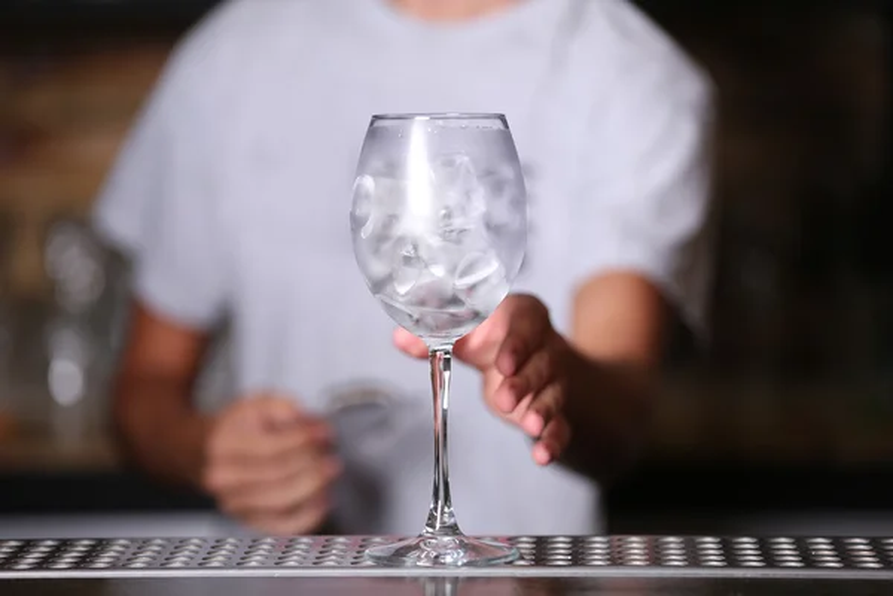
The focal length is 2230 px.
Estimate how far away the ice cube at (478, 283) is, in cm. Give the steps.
Opposite edges: (461, 260), (504, 298)
Real size ≈ 2.7 cm
Apparent size = √((504 − 461)² + (298 − 260)²) = 57 px
Distance from the camera = focal length × real size ÷ apparent size = 2230 × 2.7 ÷ 57 = 105.6 cm
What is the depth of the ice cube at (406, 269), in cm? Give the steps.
Opposite edges: (410, 241), (406, 295)
Real size ≈ 2.6 cm
Apparent size = √((410 − 406)² + (295 − 241)²) = 54 px
Distance from the camera = focal length × real size ÷ apparent size = 2230 × 2.6 ÷ 54 = 107.4 cm
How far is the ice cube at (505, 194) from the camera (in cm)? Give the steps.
Opposite edges: (518, 162), (518, 226)
Real size ≈ 3.0 cm
Apparent size = 226 − 162 = 64 px
Distance from the camera = focal length × real size ÷ apparent size = 2230 × 3.0 ÷ 64 = 104.5 cm
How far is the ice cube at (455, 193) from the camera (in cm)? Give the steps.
Opposite edges: (454, 154), (462, 229)
Real size ≈ 3.5 cm
Apparent size = √((462 − 454)² + (229 − 154)²) = 75 px
Distance from the camera = focal length × real size ÷ apparent size = 2230 × 3.5 ÷ 75 = 104.1 cm
